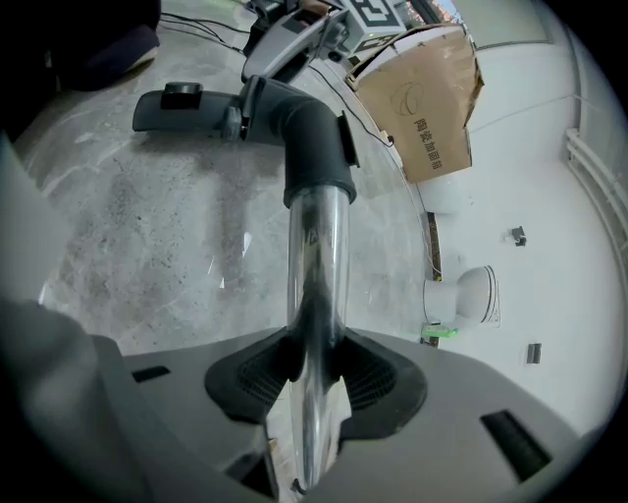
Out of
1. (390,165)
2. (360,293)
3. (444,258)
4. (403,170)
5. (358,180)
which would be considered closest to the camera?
(360,293)

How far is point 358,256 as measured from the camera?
0.961 ft

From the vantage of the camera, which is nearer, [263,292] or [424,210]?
[263,292]

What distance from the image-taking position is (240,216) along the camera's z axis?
145 millimetres

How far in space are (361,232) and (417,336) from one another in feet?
2.652

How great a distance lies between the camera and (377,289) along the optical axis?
33.9 centimetres

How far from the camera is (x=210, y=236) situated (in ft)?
0.401

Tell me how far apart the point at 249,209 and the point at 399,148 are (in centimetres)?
97.6

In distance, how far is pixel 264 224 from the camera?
6.42 inches

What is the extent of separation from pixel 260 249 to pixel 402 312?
548 mm

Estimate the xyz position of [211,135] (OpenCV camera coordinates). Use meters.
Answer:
(-0.121, -0.136, 0.122)

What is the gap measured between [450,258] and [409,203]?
1132 mm

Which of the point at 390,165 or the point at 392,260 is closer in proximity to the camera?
the point at 392,260

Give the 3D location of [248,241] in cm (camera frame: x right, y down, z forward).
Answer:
(-7.2, -1.2, 14.9)

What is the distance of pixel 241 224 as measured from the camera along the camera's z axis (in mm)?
145

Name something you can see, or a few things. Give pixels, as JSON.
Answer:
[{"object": "black plastic floor nozzle", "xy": [181, 107]}, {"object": "brown cardboard box", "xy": [421, 99]}, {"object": "long shiny chrome metal wand", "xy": [317, 256]}]

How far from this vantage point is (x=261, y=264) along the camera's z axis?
15.6 cm

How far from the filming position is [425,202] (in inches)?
56.08
